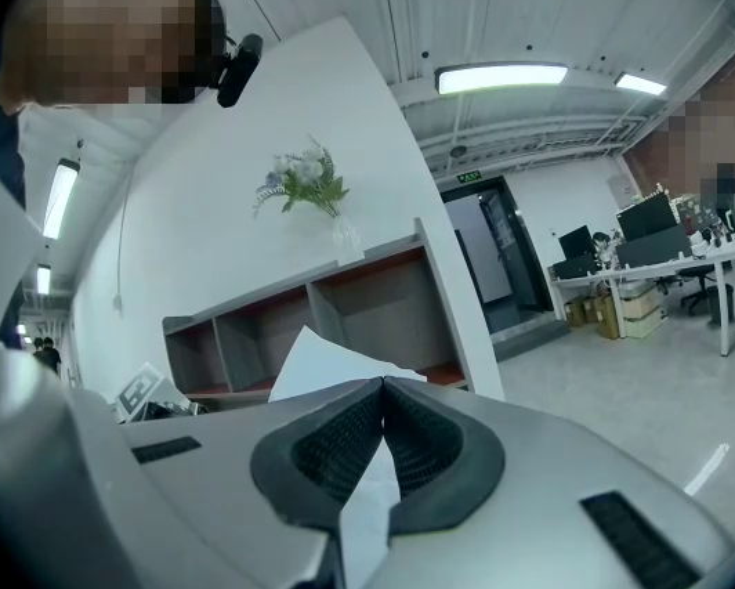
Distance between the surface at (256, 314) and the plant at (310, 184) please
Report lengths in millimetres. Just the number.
419

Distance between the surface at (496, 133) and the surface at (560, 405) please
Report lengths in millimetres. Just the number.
3017

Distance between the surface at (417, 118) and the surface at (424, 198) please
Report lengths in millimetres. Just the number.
1940

